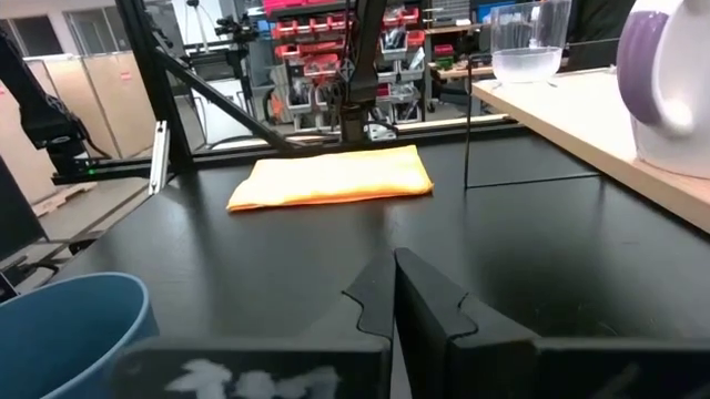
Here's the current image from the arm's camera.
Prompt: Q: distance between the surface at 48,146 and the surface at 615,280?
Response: 94.8 cm

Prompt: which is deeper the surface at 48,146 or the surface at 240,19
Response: the surface at 240,19

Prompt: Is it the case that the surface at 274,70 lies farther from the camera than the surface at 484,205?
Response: yes

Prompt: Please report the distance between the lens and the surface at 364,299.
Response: 7.1 cm

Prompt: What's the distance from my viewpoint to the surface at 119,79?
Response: 331.8 cm

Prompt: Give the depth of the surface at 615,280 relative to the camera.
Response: 31.7 cm

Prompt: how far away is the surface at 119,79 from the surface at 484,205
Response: 389.8 cm

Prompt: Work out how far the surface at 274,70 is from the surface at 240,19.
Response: 105.4 cm

